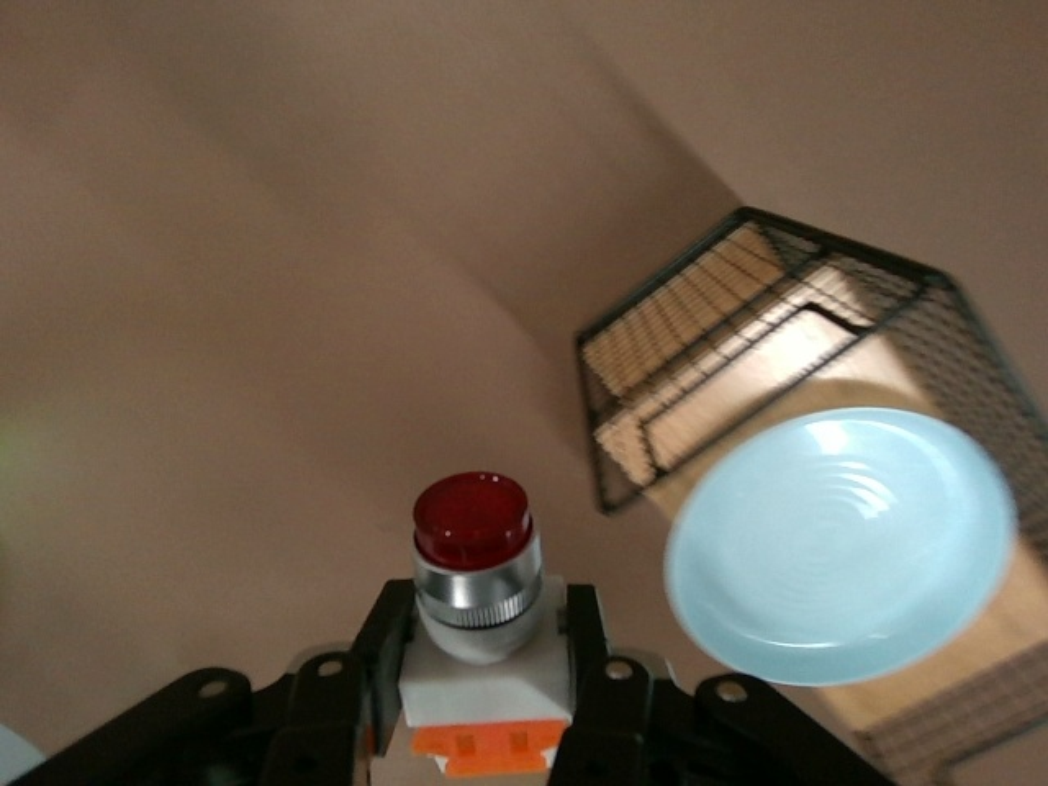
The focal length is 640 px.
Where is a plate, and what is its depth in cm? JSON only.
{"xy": [842, 544], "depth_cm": 37.1}
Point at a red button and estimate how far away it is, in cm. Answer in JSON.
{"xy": [470, 516], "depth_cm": 12.2}
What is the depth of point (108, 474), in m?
0.56
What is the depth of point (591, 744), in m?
0.09
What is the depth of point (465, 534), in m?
0.12
